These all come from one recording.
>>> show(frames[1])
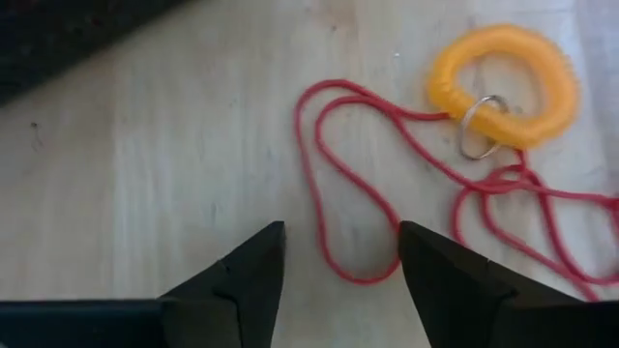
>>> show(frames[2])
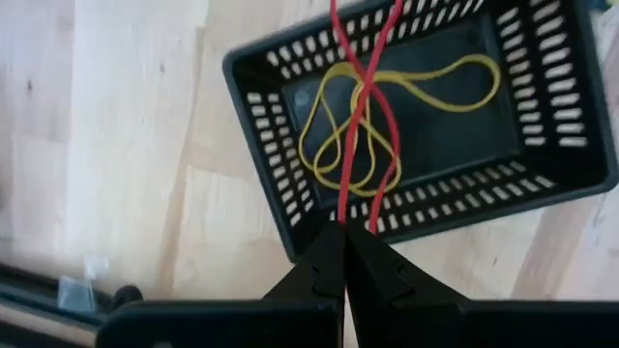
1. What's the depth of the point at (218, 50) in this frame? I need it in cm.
20.7 cm
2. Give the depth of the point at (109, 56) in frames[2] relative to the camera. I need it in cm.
21.8 cm
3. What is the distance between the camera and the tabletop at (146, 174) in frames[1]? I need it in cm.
11.0 cm
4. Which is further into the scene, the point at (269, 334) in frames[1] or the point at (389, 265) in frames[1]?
the point at (389, 265) in frames[1]
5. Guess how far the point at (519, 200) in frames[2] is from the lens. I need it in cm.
15.6 cm
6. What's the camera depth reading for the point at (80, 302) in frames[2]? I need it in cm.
23.9 cm
